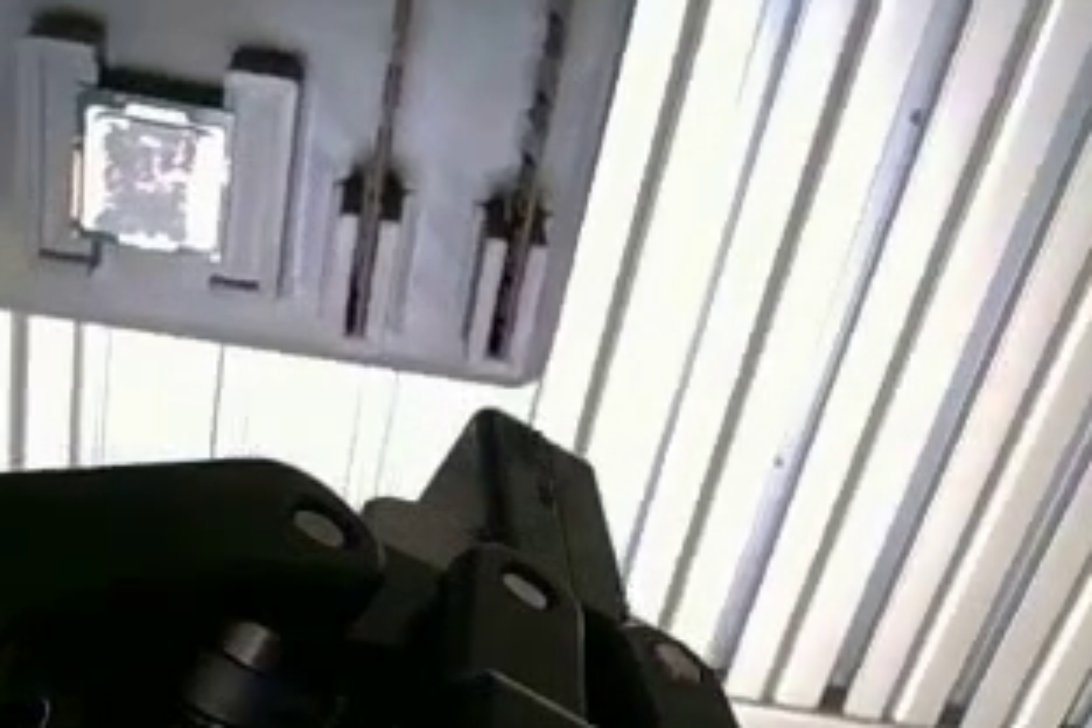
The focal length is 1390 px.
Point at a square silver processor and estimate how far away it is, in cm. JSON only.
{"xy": [148, 162], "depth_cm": 32.9}
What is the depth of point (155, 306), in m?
0.359
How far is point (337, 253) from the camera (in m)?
0.341
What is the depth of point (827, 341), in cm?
37.2
